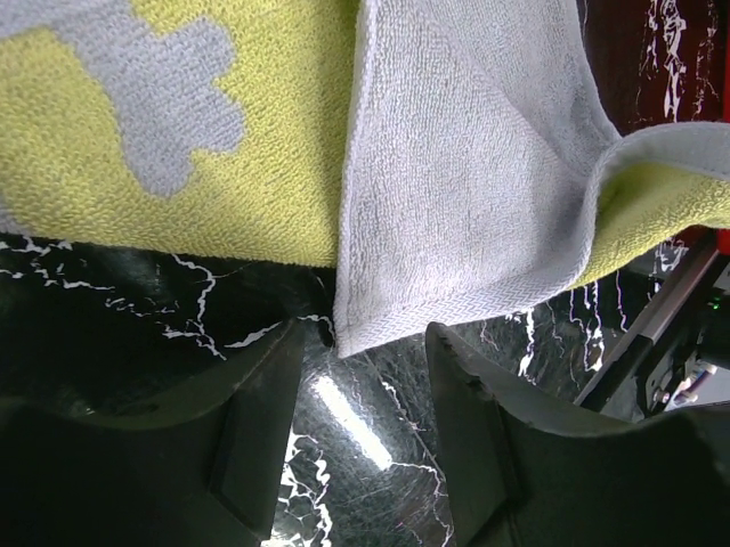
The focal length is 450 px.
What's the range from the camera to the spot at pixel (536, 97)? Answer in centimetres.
18.6 cm
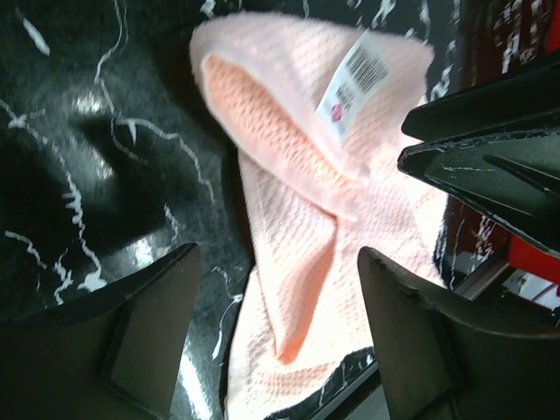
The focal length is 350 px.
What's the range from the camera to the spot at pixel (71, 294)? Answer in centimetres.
14.7 cm
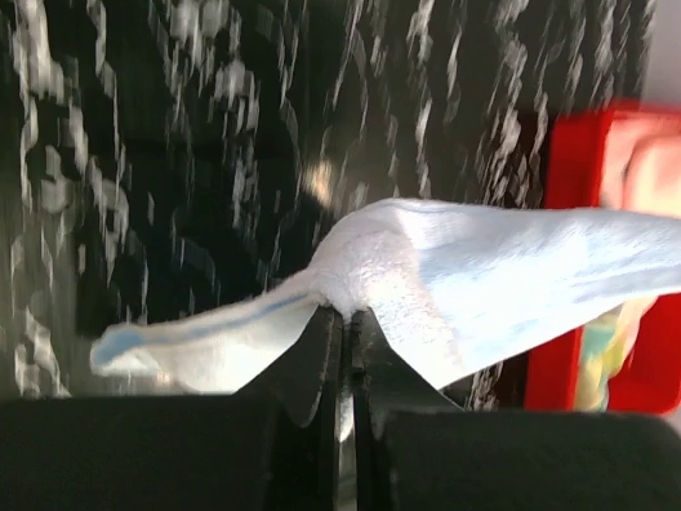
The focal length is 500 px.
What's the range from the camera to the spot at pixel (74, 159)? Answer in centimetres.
35.0 cm
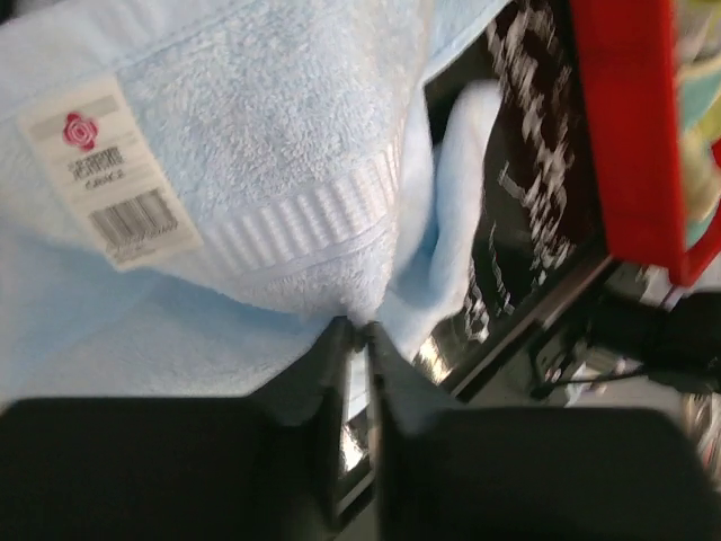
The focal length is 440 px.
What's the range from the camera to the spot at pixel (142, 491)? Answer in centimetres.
3.0 cm
